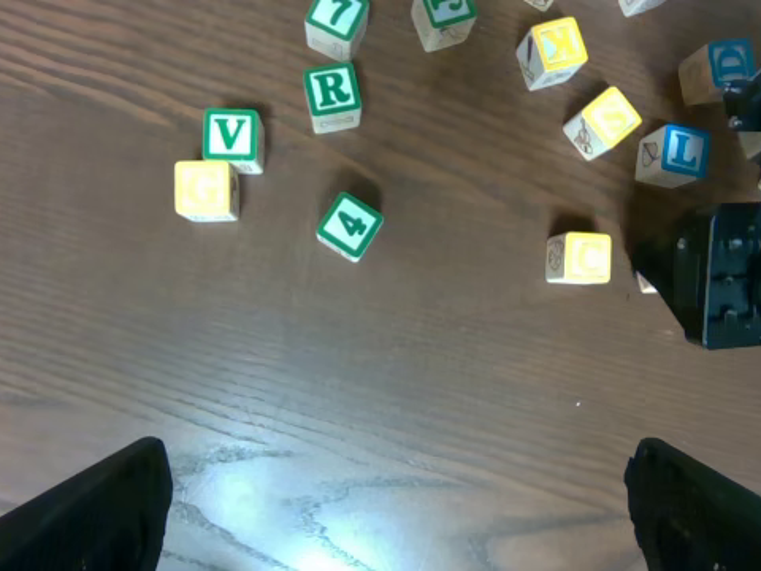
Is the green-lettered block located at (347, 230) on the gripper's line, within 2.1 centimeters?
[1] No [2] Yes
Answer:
[1] No
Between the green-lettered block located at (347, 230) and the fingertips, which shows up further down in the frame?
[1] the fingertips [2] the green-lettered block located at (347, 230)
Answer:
[1] the fingertips
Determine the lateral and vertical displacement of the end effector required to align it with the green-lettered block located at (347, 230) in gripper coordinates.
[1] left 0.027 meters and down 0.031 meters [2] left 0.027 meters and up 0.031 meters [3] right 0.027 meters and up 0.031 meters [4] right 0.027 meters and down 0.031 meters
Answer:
[1] left 0.027 meters and down 0.031 meters
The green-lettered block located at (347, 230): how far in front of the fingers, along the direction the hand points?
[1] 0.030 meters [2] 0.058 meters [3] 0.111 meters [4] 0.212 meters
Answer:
[4] 0.212 meters
